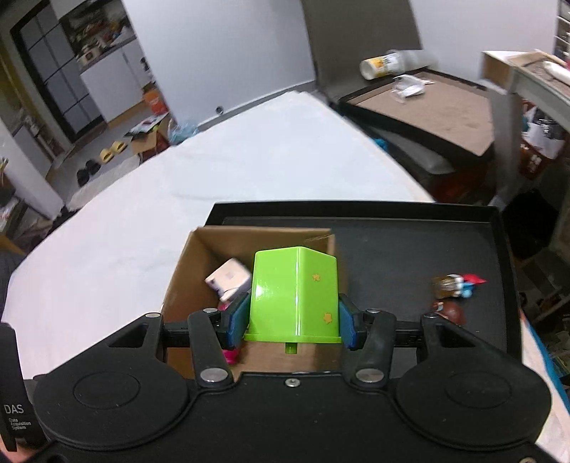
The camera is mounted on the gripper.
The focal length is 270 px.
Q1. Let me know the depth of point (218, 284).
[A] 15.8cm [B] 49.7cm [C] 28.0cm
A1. C

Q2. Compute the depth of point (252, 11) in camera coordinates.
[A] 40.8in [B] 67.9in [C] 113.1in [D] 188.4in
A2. A

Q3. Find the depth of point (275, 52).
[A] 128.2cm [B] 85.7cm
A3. A

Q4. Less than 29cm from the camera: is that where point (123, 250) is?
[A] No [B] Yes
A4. A

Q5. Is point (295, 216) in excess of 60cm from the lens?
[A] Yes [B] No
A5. B

